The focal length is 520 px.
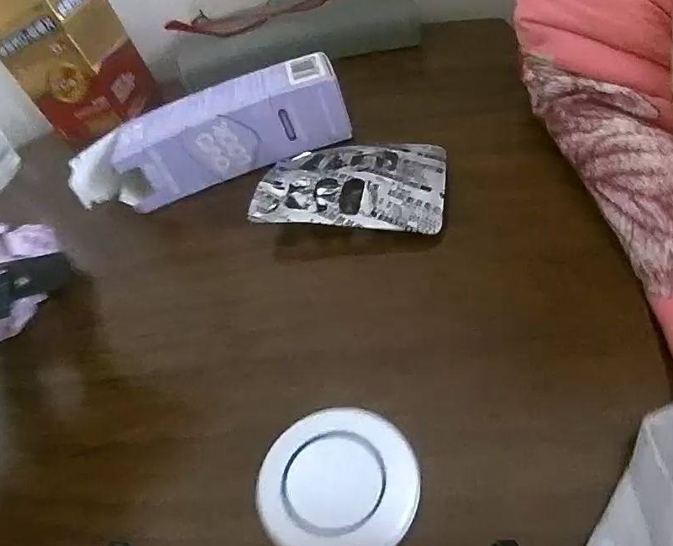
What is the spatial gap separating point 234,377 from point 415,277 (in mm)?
78

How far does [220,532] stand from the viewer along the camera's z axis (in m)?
0.150

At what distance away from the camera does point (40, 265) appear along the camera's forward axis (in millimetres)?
222

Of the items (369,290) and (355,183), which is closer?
(369,290)

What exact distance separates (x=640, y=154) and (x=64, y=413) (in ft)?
0.857

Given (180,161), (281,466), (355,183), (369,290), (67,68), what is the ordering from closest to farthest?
(281,466) < (369,290) < (355,183) < (180,161) < (67,68)

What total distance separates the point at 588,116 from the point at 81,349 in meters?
0.247

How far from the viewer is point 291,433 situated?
15.4cm

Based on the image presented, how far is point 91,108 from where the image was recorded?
0.320m

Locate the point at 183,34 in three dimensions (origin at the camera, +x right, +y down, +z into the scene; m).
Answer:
(-0.107, -0.185, 0.347)

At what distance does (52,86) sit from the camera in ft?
0.990

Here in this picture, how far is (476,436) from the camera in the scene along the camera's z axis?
152 millimetres

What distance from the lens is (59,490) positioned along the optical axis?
17.3 cm

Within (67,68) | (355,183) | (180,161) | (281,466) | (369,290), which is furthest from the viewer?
(67,68)

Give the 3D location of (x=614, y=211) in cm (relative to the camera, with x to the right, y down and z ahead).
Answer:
(10.8, -3.0, 18.2)

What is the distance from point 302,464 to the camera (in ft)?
0.481

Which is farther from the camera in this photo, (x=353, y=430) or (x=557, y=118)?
(x=557, y=118)

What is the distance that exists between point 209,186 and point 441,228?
12.1cm

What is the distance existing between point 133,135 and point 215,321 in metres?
0.115

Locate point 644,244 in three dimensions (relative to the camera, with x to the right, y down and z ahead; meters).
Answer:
(0.113, -0.018, 0.169)

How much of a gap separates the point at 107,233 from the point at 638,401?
0.260 metres

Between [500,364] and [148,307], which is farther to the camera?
[148,307]

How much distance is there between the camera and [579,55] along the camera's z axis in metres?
0.196
